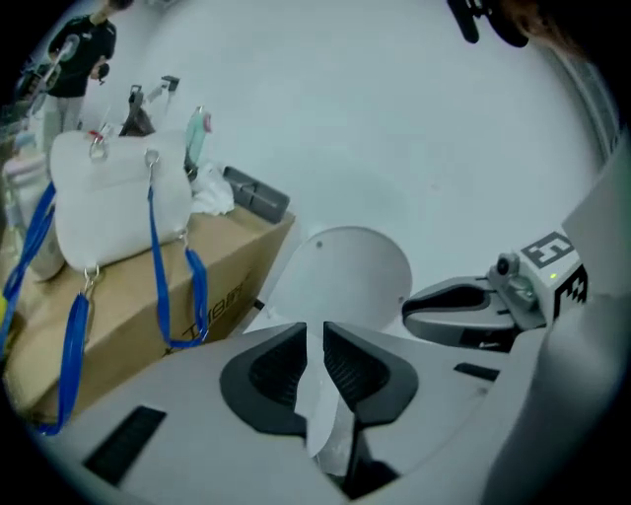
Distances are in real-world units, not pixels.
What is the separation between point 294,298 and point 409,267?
35.0cm

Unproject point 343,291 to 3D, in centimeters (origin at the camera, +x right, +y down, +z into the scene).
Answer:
(8.5, 11.8, 41.7)

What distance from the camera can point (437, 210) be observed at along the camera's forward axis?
0.473 metres

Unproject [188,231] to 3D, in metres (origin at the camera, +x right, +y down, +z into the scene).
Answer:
(-0.285, -0.044, 0.280)

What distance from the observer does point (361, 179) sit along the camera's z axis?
51.6 centimetres

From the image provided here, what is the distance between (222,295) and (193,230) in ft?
0.643

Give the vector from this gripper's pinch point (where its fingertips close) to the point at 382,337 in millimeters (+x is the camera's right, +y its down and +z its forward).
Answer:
(28, -7, -41)

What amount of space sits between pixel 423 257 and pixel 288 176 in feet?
2.176

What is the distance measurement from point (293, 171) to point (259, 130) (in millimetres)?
261

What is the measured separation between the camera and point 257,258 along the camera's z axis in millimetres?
485

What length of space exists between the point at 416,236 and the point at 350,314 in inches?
15.83

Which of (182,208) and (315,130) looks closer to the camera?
(182,208)

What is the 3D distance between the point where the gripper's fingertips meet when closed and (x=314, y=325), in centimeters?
42.9

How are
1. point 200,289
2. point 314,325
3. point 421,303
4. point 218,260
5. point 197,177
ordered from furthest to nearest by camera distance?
point 314,325 → point 197,177 → point 218,260 → point 200,289 → point 421,303

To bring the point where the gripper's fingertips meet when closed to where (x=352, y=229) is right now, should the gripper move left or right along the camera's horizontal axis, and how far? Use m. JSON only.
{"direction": "right", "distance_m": 0.087}

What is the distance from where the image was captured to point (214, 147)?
24.02 inches

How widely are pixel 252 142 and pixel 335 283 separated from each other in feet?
2.272

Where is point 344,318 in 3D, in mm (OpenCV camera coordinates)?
(96, 214, 442)

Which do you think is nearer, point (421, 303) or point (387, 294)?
point (421, 303)

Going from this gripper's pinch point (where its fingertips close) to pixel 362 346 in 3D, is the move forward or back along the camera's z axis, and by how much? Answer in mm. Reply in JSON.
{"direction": "back", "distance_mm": 48}

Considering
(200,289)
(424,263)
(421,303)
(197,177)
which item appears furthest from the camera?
(424,263)

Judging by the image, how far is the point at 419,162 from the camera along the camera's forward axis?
434 millimetres

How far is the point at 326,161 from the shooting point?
1.719 ft

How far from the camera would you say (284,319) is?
49.1 centimetres

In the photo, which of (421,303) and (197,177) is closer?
(421,303)

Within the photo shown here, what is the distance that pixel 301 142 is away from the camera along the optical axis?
20.47 inches

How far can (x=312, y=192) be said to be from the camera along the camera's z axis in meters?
0.582
